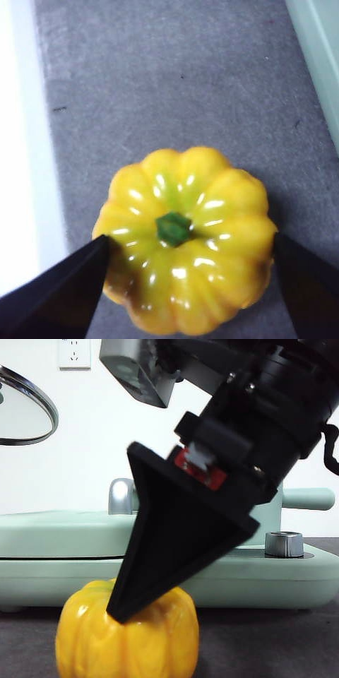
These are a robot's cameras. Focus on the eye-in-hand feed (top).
Q: is point 97,36 behind point 250,233 depth-wise
Reply YES or NO.
A: YES.
Q: is point 182,194 behind point 11,296 depth-wise
Reply YES or NO.
A: YES.
Q: is point 260,284 behind point 84,137 depth-wise
Reply YES or NO.
A: NO.
Q: is point 68,233 behind the green stem near 174,227 depth-wise
Reply YES or NO.
A: YES.
Q: What's the as-the-crow-flies distance from the green stem near 174,227 to point 250,233? Roughly is fine.
A: That's roughly 27 mm.
